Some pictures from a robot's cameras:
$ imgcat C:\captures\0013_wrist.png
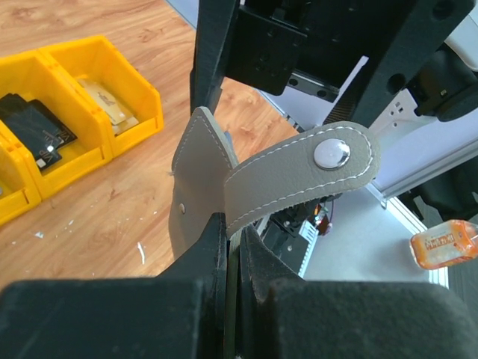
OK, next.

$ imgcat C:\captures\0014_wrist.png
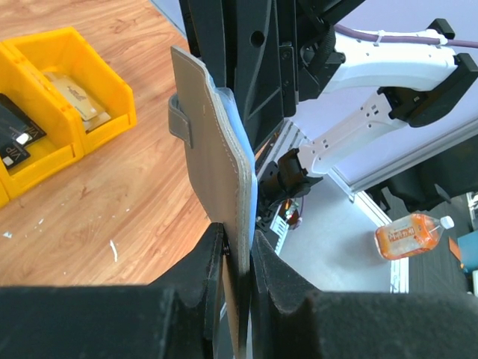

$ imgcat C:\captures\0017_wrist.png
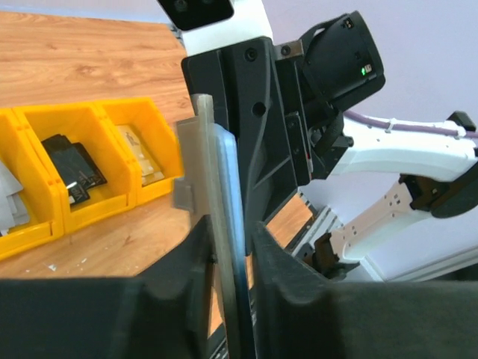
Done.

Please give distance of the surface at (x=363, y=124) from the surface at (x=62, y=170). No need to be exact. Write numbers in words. Forty-three centimetres
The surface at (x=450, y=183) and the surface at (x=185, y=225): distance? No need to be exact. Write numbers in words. Forty-three centimetres
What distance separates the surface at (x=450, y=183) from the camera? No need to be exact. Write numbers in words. Forty-four centimetres
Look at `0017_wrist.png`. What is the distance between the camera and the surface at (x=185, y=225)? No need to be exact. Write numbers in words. Sixty-one centimetres
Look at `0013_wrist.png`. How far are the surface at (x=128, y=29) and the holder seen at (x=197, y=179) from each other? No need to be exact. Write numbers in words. Sixty-eight centimetres
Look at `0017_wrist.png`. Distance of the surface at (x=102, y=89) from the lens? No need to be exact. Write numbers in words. Sixty-six centimetres
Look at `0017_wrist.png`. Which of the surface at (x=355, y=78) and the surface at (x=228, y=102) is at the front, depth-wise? The surface at (x=228, y=102)
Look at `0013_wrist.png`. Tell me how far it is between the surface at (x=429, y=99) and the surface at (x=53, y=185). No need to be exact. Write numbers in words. Fifty-one centimetres
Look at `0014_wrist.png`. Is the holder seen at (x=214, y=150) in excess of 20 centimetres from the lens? No
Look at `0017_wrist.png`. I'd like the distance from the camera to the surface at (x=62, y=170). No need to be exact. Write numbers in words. Forty-nine centimetres
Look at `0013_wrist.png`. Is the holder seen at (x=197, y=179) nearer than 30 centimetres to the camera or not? Yes
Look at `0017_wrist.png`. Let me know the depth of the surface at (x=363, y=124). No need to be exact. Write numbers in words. Thirty-six centimetres
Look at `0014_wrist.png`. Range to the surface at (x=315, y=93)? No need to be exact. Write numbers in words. Thirty-four centimetres
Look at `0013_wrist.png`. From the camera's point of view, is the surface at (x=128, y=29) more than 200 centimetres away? No
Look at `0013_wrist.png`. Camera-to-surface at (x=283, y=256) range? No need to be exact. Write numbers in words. Sixty-three centimetres
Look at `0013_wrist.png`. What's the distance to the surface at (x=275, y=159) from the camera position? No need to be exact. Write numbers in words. Ten centimetres
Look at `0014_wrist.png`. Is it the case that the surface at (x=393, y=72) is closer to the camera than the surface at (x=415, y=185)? Yes
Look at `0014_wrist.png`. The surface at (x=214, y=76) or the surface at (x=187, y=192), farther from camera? The surface at (x=187, y=192)
